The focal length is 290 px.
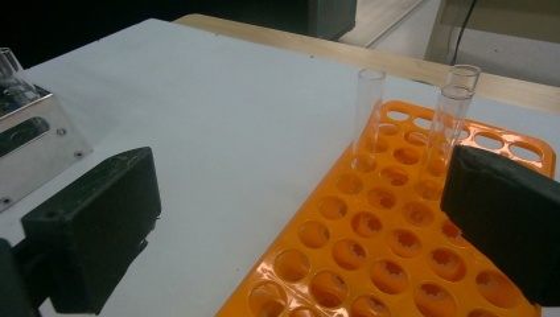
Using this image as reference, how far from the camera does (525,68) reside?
1.581m

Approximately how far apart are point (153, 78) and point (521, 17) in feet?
4.647

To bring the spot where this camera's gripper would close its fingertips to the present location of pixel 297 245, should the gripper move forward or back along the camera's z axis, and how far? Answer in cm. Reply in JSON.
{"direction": "forward", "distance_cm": 5.1}

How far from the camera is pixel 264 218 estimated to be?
0.771 feet

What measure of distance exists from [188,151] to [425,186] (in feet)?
0.736

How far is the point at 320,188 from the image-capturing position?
19.2 centimetres

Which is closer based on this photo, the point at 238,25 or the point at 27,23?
the point at 238,25

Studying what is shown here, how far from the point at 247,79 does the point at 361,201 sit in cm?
27.1

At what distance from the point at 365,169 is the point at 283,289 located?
0.327 feet

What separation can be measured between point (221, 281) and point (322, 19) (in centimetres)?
171.1

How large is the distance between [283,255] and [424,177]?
0.352 ft

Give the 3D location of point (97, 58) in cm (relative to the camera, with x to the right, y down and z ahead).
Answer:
(-30.9, -16.8, 48.2)

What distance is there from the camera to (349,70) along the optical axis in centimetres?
39.5

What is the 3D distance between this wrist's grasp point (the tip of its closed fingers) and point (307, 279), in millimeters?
68

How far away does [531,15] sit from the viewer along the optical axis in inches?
43.77

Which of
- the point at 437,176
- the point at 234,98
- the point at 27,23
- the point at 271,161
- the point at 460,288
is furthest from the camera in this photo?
the point at 27,23

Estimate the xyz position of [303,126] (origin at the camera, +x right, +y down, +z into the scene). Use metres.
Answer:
(0.026, -0.035, 0.316)

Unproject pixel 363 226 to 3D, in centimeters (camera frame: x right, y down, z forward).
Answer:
(5.1, 4.1, 17.3)

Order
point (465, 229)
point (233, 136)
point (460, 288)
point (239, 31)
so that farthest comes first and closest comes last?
point (239, 31) → point (233, 136) → point (460, 288) → point (465, 229)

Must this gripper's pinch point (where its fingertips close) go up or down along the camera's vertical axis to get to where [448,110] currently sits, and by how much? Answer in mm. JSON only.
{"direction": "up", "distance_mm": 31}

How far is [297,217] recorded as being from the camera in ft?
0.581

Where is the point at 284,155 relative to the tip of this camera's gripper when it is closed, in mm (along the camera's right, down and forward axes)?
(-4, -10, 173)

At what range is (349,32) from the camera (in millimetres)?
2127

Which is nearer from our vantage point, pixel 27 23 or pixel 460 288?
pixel 460 288

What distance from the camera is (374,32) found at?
2109 mm

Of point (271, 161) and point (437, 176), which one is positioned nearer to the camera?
point (437, 176)

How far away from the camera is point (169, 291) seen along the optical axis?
19.8cm
